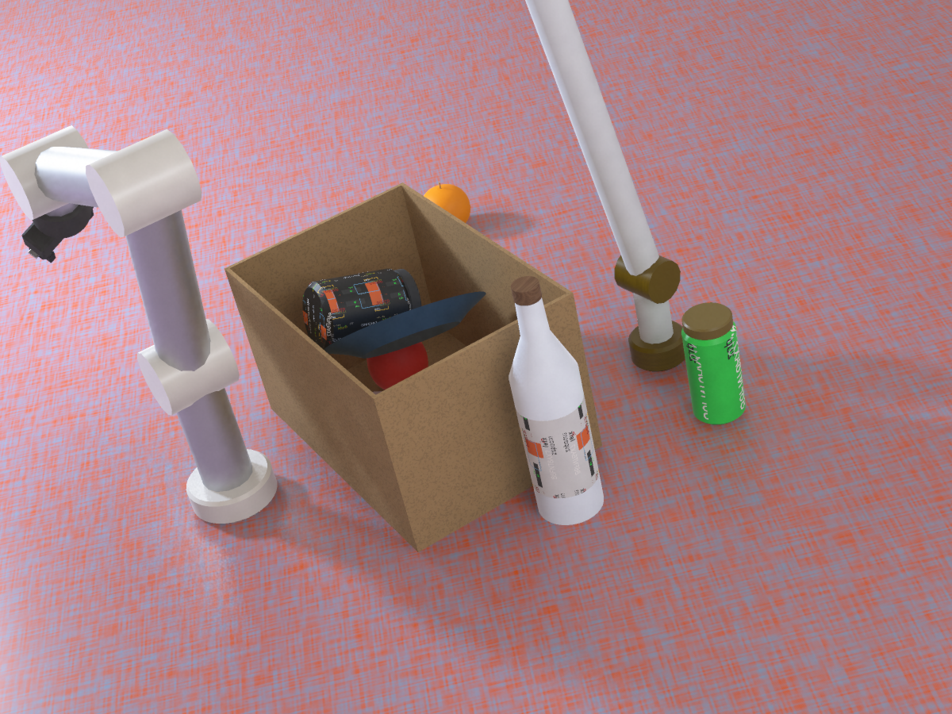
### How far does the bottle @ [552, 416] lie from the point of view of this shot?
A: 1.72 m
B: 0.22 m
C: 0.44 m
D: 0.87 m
A: 1.72 m

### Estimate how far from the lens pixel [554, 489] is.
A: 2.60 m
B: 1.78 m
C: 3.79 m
B: 1.78 m

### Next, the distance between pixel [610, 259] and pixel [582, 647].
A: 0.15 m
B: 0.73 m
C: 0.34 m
B: 0.73 m

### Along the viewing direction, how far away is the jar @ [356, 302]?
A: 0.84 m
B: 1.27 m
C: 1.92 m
C: 1.92 m

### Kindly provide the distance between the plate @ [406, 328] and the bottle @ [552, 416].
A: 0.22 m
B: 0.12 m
A: 0.22 m

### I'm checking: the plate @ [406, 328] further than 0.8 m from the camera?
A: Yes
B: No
A: Yes

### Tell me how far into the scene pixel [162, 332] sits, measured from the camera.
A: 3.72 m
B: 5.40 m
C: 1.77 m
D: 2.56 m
C: 1.77 m

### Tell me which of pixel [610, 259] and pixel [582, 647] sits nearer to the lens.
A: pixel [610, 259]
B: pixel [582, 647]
B: pixel [582, 647]

